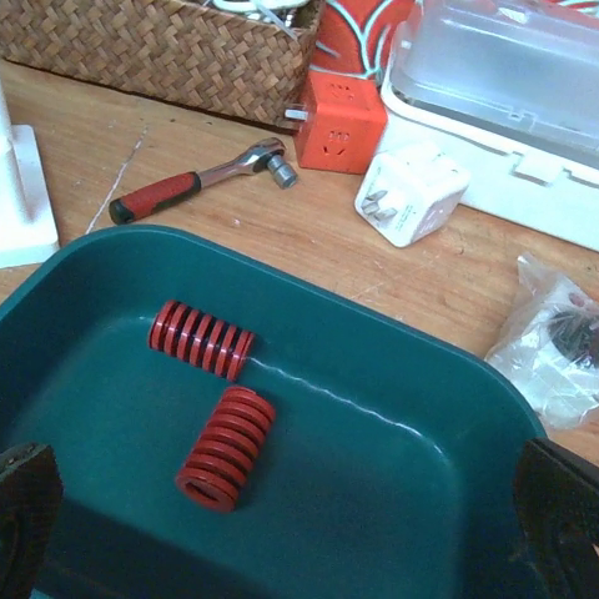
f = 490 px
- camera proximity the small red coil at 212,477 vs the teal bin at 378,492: the small red coil
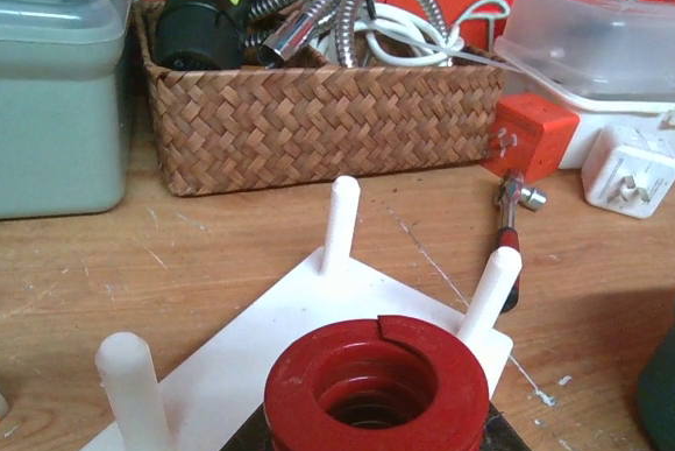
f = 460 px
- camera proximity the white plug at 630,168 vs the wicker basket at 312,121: the wicker basket
